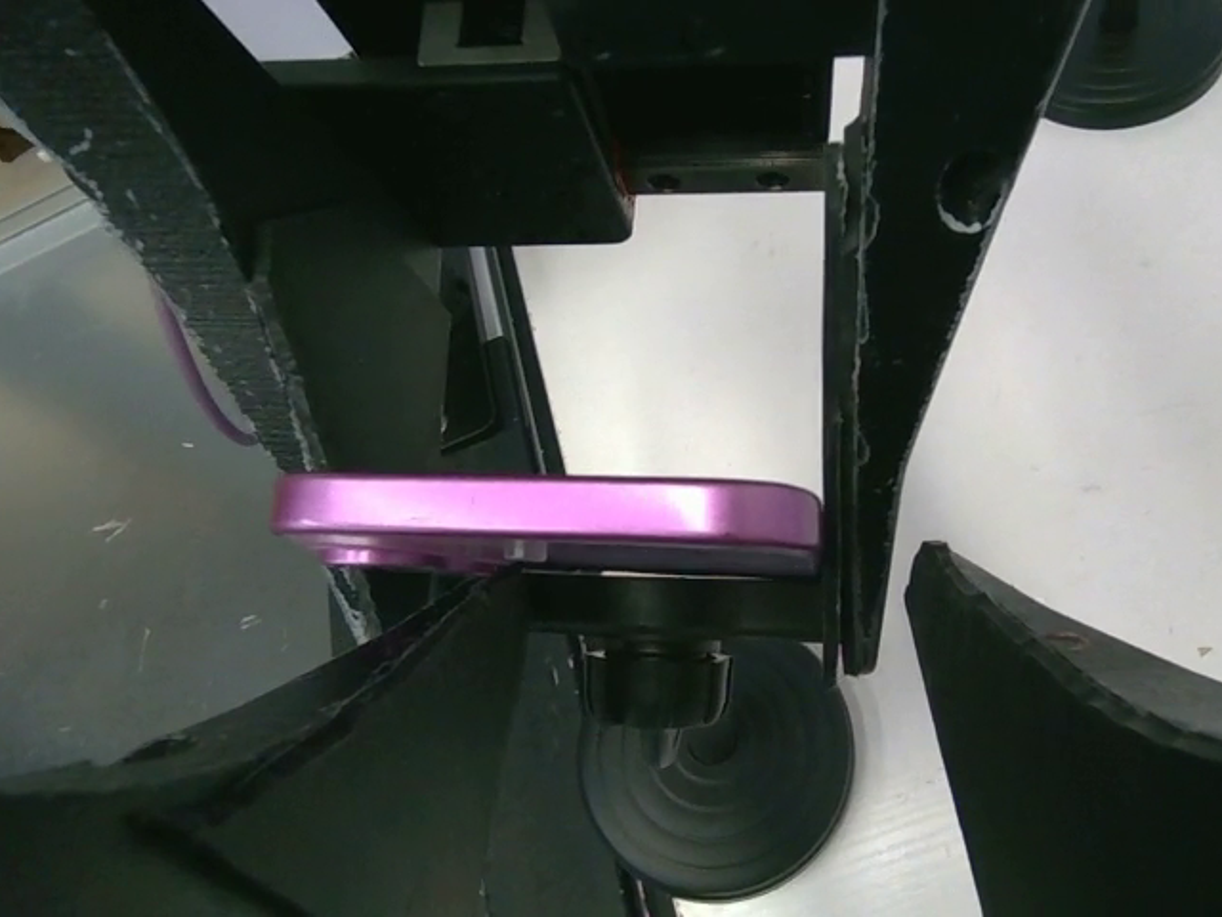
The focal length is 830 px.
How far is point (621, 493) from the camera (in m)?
0.10
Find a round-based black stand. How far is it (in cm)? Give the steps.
Location: (715, 822)
Edges: (609, 843), (846, 714)
Size in the image = √((846 - 609)² + (843 - 714)²) = 270 px
True size ≈ 11.4 cm
Distance = focal length · true size / size in the image = 830 · 11.4 / 270 = 35.0 cm
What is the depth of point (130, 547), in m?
0.49
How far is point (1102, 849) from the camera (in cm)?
7.5
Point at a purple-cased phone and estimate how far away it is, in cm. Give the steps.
Location: (463, 524)
Edges: (272, 521), (820, 529)
Size in the image = √((820 - 272)² + (529 - 521)²) = 548 px
True size ≈ 6.7 cm
Distance = focal length · true size / size in the image = 830 · 6.7 / 548 = 10.1 cm
